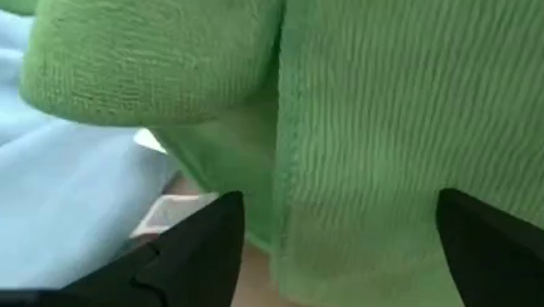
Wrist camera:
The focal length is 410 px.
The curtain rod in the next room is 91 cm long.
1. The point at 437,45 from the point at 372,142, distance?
approx. 29 mm
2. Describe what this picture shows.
A close-up of ribbed green cloth in front of two black gripper fingers, with some pale blue fabric to the left.
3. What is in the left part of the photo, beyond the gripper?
Pale blue fabric
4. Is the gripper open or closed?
The gripper is open, with a wide gap between its two fingers.
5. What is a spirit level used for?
It is used to check whether a surface is perfectly horizontal or vertical.
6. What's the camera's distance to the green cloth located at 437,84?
approx. 95 mm
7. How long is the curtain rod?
91 cm
